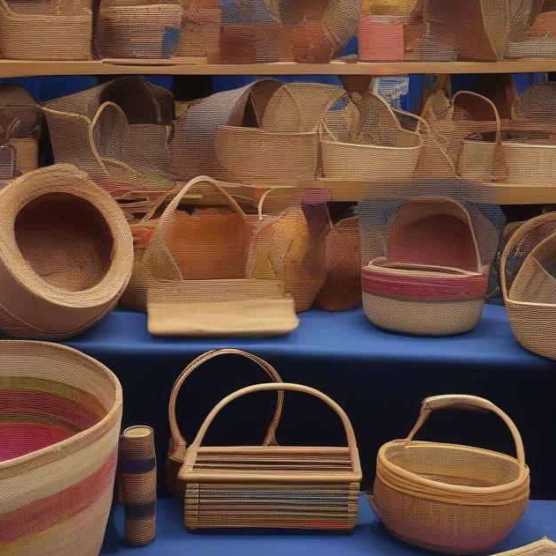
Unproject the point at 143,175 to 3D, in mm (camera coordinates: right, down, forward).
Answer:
(-446, -339, 3235)

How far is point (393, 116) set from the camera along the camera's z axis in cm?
317

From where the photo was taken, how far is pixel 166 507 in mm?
2120

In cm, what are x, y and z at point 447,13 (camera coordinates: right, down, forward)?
(63, -99, 360)

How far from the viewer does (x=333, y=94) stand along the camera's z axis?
3469mm

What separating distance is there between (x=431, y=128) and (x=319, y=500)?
1.60 meters

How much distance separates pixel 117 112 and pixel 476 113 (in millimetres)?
1468

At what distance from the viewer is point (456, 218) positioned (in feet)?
9.01

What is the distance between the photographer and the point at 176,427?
213 centimetres

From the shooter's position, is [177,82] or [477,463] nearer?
[477,463]

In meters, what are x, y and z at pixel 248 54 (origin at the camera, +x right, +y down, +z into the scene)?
(-0.10, -0.77, 3.34)

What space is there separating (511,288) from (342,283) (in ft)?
1.65

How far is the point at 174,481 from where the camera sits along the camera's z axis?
2.15 meters

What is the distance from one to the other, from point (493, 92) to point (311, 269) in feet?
5.69

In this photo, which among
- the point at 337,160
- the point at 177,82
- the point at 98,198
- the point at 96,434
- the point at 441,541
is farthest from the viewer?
the point at 177,82

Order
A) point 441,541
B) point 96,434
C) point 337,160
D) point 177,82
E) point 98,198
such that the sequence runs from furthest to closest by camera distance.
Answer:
point 177,82 > point 337,160 > point 98,198 > point 441,541 > point 96,434

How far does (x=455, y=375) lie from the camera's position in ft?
7.80

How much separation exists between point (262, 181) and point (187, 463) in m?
1.12

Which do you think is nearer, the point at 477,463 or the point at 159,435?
the point at 477,463

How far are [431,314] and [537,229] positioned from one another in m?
0.41

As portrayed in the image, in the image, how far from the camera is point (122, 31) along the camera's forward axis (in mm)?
3161

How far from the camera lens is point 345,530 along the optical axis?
1989 millimetres
